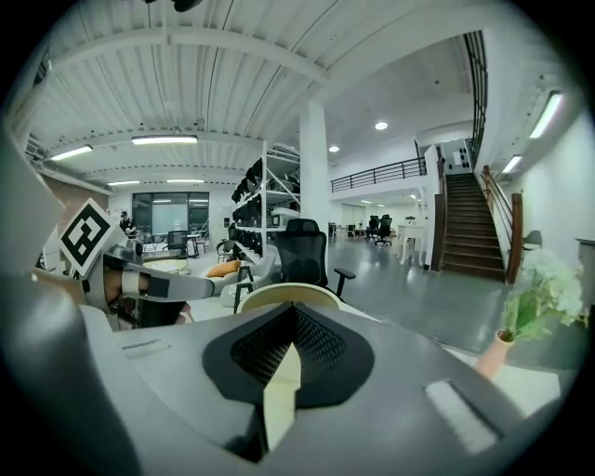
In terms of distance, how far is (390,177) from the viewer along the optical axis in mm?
4901

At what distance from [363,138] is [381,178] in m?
2.006

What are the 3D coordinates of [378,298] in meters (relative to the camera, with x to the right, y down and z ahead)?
(0.948, 0.735, 1.375)

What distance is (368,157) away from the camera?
5.478 m

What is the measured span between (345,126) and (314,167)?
5.263 metres

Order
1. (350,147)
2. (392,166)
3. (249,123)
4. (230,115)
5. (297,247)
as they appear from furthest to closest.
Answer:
1. (350,147)
2. (392,166)
3. (249,123)
4. (230,115)
5. (297,247)

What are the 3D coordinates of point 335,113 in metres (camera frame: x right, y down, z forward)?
(1.431, -4.312, 4.031)

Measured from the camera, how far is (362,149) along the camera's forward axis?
18.445 ft

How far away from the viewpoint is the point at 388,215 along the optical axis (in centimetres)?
434.5

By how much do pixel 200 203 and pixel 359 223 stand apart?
6677 mm

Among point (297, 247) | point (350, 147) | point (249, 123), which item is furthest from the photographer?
point (350, 147)

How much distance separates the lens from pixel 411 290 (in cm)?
137.0

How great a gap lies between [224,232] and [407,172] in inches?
297.48

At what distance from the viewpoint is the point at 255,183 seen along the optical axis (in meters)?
1.645

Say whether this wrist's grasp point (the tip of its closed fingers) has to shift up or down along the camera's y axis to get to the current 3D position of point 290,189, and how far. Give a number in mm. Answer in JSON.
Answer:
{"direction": "up", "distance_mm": 573}

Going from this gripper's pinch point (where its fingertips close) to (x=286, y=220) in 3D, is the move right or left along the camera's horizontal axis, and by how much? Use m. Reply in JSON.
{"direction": "left", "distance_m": 0.088}

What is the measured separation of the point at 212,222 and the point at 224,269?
3.632m

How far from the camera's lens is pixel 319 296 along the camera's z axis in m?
0.276

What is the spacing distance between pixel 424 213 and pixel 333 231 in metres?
3.794

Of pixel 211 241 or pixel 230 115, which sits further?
pixel 211 241

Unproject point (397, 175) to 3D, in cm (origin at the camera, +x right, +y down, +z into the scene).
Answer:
(402.7, -232.2, 459.0)

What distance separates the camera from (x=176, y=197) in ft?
14.090

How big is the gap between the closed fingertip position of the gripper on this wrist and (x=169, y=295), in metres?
0.121

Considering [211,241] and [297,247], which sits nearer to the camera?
[297,247]

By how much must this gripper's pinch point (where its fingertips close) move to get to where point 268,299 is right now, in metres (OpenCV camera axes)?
(-0.051, 0.089, 0.178)

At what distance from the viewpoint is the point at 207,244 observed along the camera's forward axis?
16.299ft
